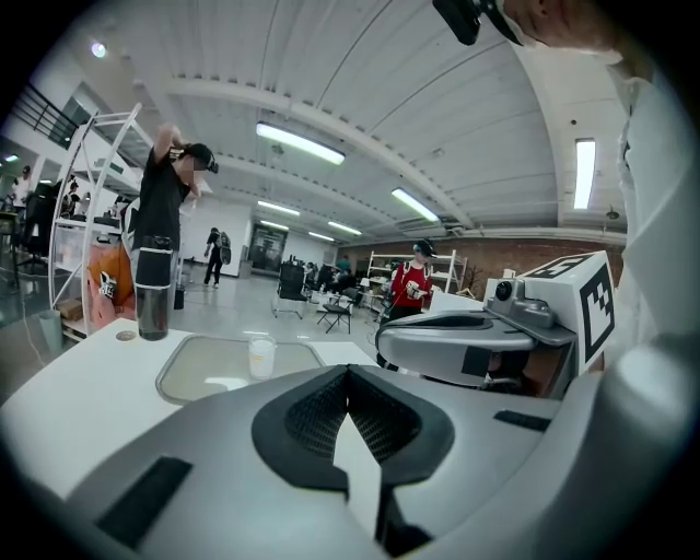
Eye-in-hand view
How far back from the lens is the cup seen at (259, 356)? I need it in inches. ~12.0in
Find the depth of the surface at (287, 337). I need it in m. ~2.224m
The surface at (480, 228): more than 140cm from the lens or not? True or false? True
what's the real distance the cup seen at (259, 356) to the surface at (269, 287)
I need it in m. ~5.557m
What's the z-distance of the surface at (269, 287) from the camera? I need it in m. ~5.262m
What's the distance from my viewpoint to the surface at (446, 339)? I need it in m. ~0.091m
